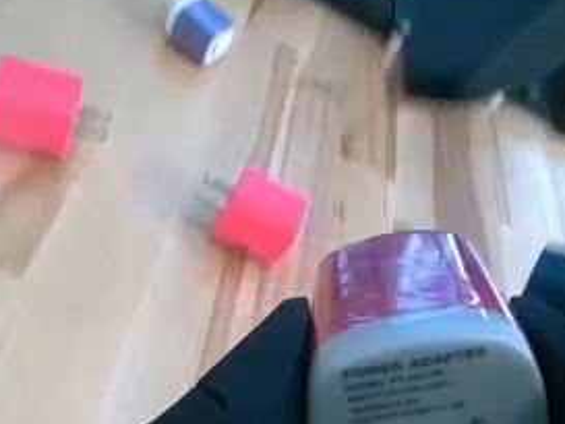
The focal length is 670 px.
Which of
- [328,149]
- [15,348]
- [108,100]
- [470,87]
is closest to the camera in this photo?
[470,87]

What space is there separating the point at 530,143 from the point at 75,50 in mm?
385

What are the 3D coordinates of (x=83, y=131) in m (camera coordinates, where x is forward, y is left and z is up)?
(0.377, 0.106, 0.044)

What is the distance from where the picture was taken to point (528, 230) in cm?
49.6

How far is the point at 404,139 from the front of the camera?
0.502m

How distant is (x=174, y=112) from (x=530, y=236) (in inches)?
10.82

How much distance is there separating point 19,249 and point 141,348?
71 mm

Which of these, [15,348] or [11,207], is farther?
[11,207]

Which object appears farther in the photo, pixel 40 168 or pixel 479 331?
pixel 40 168

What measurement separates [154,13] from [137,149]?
13.3 centimetres

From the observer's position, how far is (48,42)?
408 mm

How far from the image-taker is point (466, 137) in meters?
0.542

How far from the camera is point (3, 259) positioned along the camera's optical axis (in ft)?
1.014

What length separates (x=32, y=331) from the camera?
292 millimetres

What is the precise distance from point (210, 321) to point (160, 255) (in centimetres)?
4.2

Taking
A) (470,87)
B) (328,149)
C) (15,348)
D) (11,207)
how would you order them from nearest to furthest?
(470,87) < (15,348) < (11,207) < (328,149)

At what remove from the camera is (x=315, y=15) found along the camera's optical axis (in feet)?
1.844

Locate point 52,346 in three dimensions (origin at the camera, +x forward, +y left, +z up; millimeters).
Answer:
(292, 94, -56)

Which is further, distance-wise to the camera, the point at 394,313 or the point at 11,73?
the point at 11,73

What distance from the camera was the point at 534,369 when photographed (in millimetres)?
78

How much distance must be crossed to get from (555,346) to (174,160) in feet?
1.065

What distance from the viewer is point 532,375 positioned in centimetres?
7.8

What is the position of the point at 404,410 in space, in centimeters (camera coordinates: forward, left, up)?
(8.0, -1.5, -2.4)
